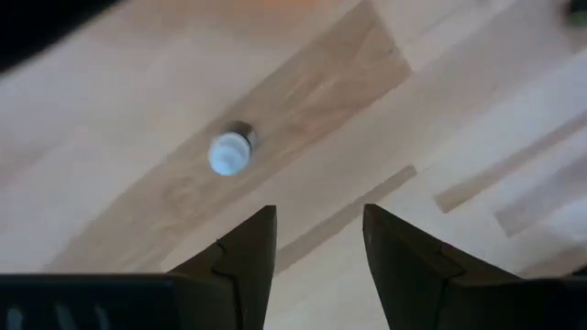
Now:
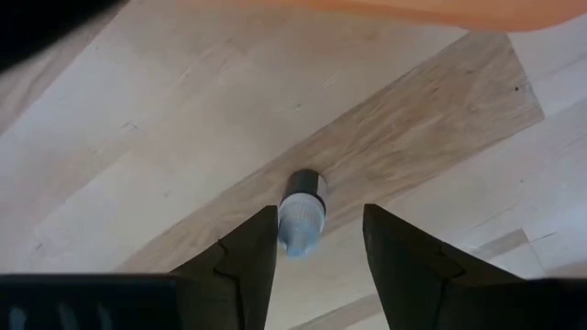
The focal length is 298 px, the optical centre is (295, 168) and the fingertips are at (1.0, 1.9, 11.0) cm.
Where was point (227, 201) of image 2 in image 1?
[177, 159]
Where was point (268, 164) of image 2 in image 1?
[208, 124]
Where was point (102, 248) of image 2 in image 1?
[57, 219]
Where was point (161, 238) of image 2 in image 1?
[118, 201]
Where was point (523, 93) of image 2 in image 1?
[395, 55]
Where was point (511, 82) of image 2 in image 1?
[386, 47]
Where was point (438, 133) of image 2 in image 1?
[338, 90]
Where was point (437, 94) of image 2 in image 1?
[333, 60]
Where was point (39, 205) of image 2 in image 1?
out of view
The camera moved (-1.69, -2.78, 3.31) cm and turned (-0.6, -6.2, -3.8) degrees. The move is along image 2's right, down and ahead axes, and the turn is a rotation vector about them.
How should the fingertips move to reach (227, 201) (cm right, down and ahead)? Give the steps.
Same point in image 1: (177, 159)
Lens distortion: small
With the camera's turn undone = (177, 159) rotated by (0.6, 6.2, 3.8) degrees = (214, 150)
Disparity in y = 150 - 201 = -51 px
Pixels from centre = 150 - 168 = -18 px
Depth = (focal length * move down - pixels from centre * move ahead) / disparity = (298 * (-2.78) - (-18) * 3.31) / (-51) = (-828.44 - (-59.58)) / (-51) = -768.86 / (-51) = 15.1 cm
Right of the camera = (x - centre x) * depth / focal length = (227 - 295) * 15.1 / 298 = -3.4 cm
Down from the camera = (y - centre y) * depth / focal length = (201 - 168) * 15.1 / 298 = 1.7 cm
From the fingertips = (right, down, depth) - fingertips = (-3.4, 1.7, 15.1) - (1.0, 1.9, 11.0) = (-4.4, -0.2, 4.1) cm
Between the fingers? no
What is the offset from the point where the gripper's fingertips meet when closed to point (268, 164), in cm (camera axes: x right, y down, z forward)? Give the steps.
Same point in image 1: (208, 124)
Lens distortion: small
With the camera's turn undone = (208, 124) rotated by (0.6, 6.2, 3.8) degrees = (245, 117)
Disparity in y = 117 - 164 = -47 px
Pixels from centre = 117 - 168 = -51 px
Depth = (focal length * move down - pixels from centre * move ahead) / disparity = (298 * (-2.78) - (-51) * 3.31) / (-47) = (-828.44 - (-168.81)) / (-47) = -659.63 / (-47) = 14.0 cm
Right of the camera = (x - centre x) * depth / focal length = (268 - 295) * 14.0 / 298 = -1.3 cm
Down from the camera = (y - centre y) * depth / focal length = (164 - 168) * 14.0 / 298 = -0.2 cm
From the fingertips = (right, down, depth) - fingertips = (-1.3, -0.2, 14.0) - (1.0, 1.9, 11.0) = (-2.3, -2.1, 3.0) cm
Between the fingers? no
